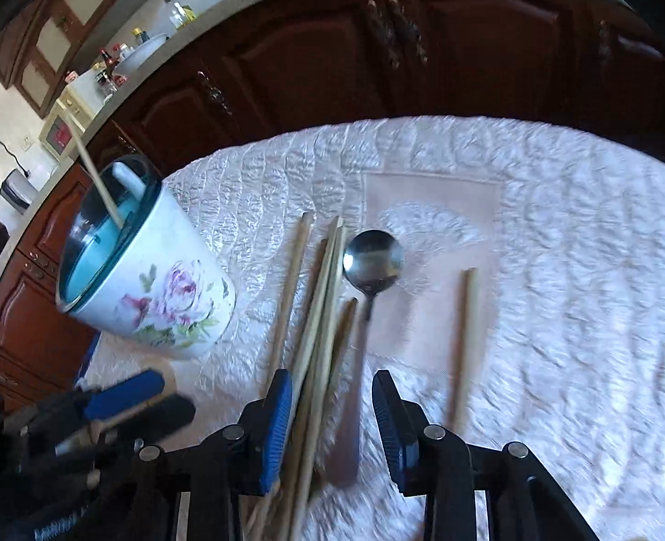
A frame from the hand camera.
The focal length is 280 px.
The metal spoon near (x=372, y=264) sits 17.7 cm from the camera.
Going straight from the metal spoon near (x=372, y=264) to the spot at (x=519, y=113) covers 53.3 cm.
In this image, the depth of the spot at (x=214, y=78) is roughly 49.5 cm.
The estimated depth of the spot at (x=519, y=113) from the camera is 41.6 cm.
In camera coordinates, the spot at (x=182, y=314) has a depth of 17.2 cm.
